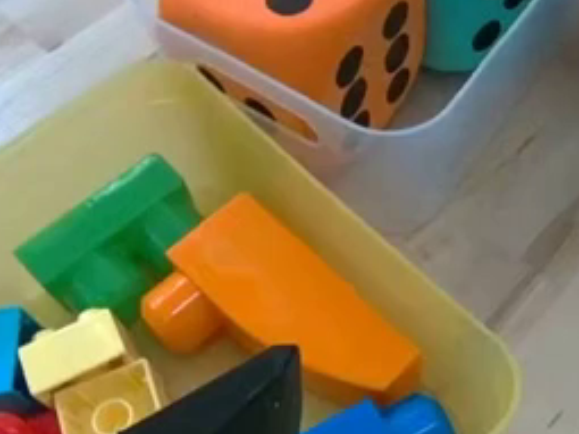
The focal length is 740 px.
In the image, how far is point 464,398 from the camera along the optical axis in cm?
24.8

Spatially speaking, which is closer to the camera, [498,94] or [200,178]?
[498,94]

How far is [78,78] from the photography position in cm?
37.7

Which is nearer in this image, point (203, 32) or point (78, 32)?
point (203, 32)

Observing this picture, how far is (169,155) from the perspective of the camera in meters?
0.317

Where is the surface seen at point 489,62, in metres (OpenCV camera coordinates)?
(0.069, -0.054, 0.248)

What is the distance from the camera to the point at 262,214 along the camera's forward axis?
284 millimetres

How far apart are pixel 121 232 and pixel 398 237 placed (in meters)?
0.108

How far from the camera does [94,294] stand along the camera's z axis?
28.5 centimetres

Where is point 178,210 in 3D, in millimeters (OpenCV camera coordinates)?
(-41, -2, 297)

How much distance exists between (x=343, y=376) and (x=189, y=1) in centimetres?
14.4

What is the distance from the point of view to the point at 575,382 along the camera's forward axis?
26.5 centimetres

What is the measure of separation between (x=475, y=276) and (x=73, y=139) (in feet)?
0.541

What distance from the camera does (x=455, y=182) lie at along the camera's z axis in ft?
1.001

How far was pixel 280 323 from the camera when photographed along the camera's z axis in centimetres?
26.0

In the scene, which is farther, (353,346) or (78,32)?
(78,32)

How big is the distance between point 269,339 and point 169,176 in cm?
8.0
